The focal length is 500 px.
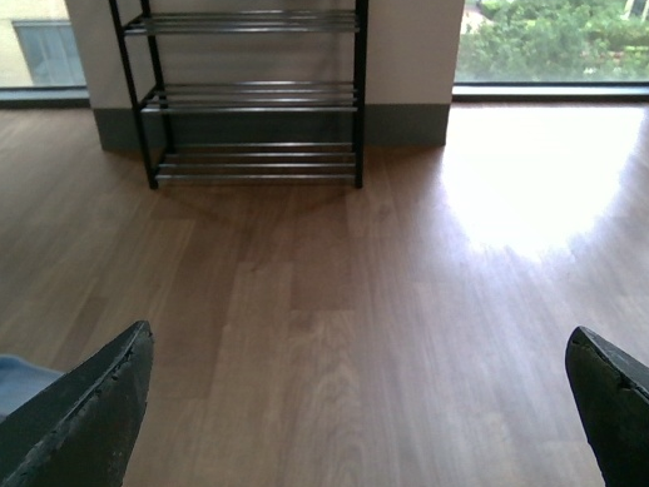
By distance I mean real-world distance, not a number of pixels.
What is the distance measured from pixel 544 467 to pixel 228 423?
0.406 meters

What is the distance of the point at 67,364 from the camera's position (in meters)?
0.755

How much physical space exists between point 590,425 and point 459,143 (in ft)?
4.715

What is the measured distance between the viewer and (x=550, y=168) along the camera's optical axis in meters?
1.311

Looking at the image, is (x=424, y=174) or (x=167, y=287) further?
(x=424, y=174)

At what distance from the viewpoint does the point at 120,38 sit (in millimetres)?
1089

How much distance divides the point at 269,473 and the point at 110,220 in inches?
27.75

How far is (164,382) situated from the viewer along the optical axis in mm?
730

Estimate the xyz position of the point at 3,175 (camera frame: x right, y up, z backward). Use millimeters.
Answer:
(-837, 176, -1276)

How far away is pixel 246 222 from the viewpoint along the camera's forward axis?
109.0 centimetres

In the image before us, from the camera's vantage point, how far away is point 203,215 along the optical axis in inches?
43.88

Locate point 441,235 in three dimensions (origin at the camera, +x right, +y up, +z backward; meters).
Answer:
(0.244, 0.016, -1.043)

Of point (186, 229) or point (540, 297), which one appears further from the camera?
point (186, 229)

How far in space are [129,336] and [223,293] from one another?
2.682 ft

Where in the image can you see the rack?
(248, 59)

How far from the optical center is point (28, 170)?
129.8cm

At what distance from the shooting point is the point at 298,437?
0.660 metres

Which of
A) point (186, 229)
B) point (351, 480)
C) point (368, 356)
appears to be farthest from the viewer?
point (186, 229)
